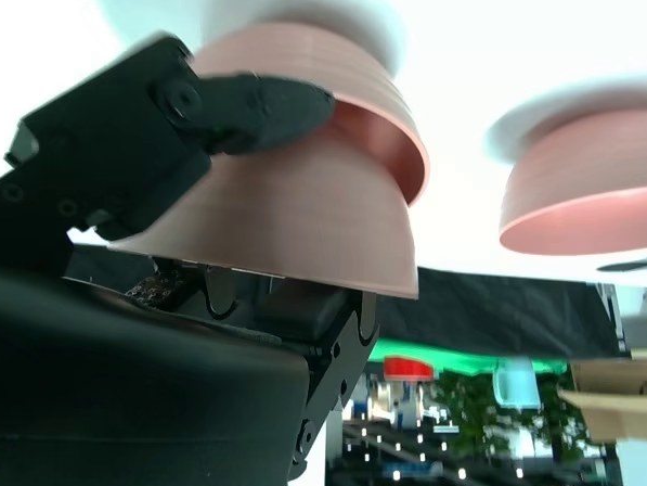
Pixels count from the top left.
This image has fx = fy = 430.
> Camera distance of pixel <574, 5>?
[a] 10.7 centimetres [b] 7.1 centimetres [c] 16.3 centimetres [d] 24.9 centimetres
c
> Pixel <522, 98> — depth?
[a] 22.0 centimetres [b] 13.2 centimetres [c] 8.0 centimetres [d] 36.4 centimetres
a
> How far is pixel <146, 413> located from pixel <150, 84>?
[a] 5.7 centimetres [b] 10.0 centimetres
a
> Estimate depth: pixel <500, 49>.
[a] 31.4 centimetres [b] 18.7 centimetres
b
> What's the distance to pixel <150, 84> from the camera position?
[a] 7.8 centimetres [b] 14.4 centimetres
a
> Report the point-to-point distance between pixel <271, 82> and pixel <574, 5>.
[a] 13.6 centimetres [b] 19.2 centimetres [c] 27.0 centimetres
a
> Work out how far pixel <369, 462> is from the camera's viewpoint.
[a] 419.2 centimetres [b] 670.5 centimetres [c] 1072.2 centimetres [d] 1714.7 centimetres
b
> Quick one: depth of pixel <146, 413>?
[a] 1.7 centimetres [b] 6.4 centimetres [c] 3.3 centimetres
b
